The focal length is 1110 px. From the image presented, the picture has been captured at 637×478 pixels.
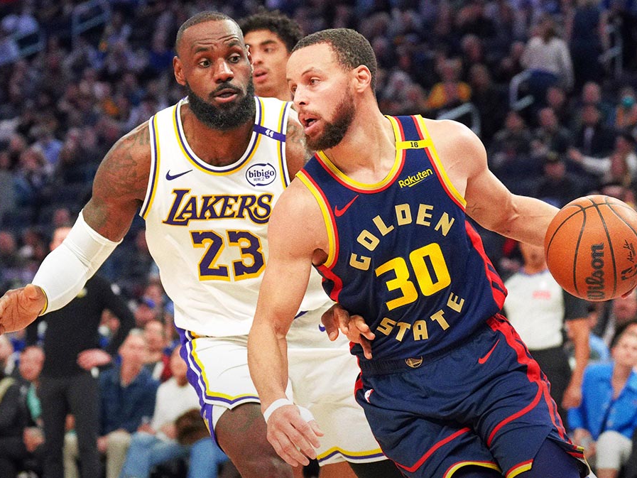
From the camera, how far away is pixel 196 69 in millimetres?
4381

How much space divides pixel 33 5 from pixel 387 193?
20691 mm

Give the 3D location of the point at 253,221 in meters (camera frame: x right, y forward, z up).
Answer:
(-0.26, 4.37, 0.07)

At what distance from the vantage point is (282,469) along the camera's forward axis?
4018mm

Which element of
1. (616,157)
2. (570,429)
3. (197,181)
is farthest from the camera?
(616,157)

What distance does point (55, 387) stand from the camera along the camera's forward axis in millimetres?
8427

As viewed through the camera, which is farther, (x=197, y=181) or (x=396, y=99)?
(x=396, y=99)

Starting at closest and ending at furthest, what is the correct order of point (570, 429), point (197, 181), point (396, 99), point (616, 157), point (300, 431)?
point (300, 431)
point (197, 181)
point (570, 429)
point (616, 157)
point (396, 99)

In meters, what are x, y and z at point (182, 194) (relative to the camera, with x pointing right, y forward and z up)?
(-0.54, 4.39, 0.18)

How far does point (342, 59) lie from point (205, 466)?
16.2 feet

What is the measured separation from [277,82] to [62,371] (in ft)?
12.6

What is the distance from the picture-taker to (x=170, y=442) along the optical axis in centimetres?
858

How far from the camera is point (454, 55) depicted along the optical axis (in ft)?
52.7

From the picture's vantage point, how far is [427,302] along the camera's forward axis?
3639 mm

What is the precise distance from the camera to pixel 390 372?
3.73 metres

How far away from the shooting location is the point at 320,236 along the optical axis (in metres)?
3.60

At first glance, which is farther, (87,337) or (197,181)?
(87,337)

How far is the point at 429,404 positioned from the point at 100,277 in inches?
211

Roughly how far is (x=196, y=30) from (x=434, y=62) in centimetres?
1170

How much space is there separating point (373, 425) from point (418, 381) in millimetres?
246

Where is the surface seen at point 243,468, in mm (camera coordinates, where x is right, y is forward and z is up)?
(-277, 4085, -846)

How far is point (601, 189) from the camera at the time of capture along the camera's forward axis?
1093cm

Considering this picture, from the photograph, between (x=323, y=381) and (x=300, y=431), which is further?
(x=323, y=381)
